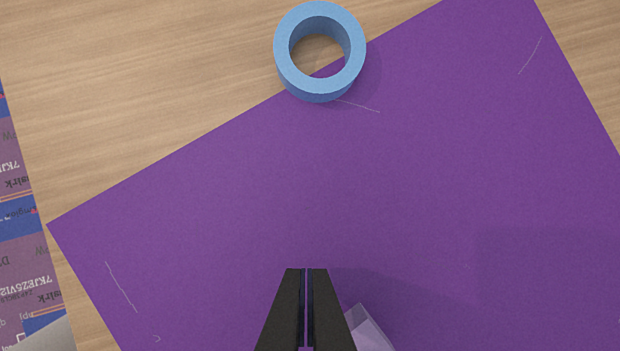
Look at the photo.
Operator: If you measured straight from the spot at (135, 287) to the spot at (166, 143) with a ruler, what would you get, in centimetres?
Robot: 8.2cm.
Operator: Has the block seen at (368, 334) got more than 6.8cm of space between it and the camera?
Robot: Yes.
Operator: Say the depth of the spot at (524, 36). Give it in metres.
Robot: 0.182m.
